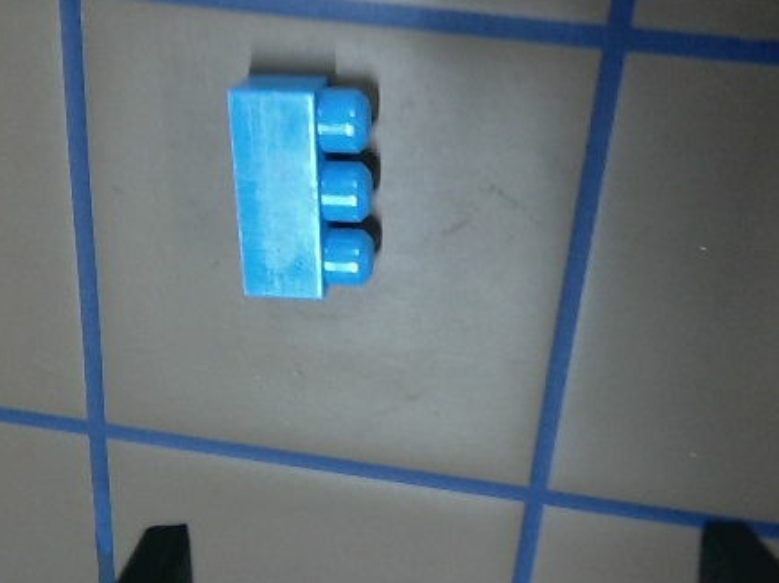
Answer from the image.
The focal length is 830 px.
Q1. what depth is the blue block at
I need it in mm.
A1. Around 344 mm.

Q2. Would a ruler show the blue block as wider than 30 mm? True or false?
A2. True.

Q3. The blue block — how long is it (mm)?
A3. Around 98 mm.

